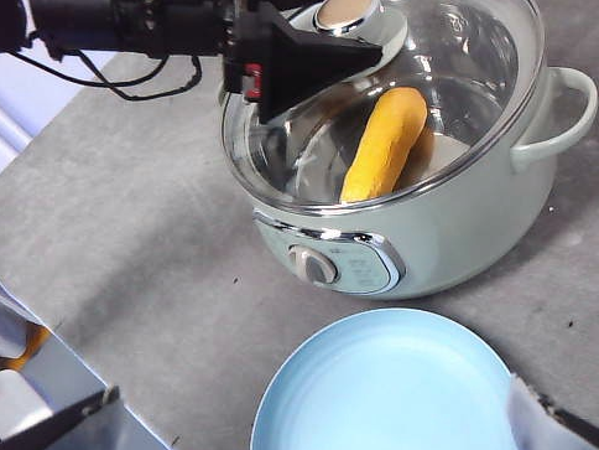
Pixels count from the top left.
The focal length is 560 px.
[request] With the camera's leftward direction counted as positive, is the sideways correction the gripper needs to line up with the steamer positive or negative?
[reply] Negative
[request] Counting everything to the gripper's left as seen by the camera, is the steamer one of the things counted?
[reply] No
